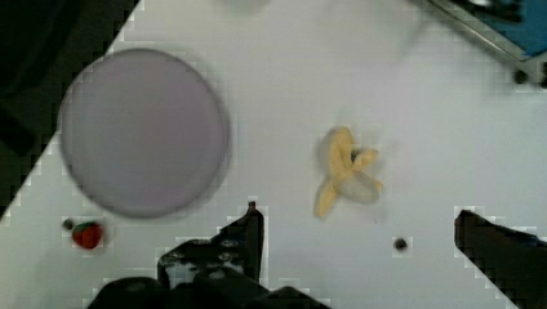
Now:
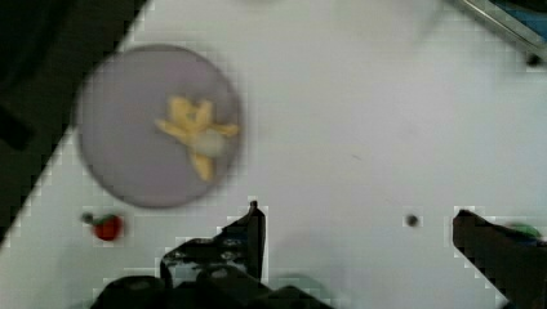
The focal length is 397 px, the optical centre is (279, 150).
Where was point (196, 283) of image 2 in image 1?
on the gripper
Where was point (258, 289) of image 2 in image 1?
on the gripper
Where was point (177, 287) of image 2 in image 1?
on the gripper
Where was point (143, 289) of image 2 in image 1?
on the gripper
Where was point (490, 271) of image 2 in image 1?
on the gripper
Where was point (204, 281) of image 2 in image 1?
on the gripper
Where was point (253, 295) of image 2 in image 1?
on the gripper
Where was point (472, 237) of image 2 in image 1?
on the gripper
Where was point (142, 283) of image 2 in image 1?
on the gripper
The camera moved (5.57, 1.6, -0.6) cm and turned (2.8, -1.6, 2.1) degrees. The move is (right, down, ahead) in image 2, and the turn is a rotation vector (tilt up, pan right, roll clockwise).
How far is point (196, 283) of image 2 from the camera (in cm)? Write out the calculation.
In image 1: it moves with the camera, so can't triangulate
Depth by eye ≈ 10.5 cm
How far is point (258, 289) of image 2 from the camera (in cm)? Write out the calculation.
In image 1: it moves with the camera, so can't triangulate
Depth by eye ≈ 9.3 cm
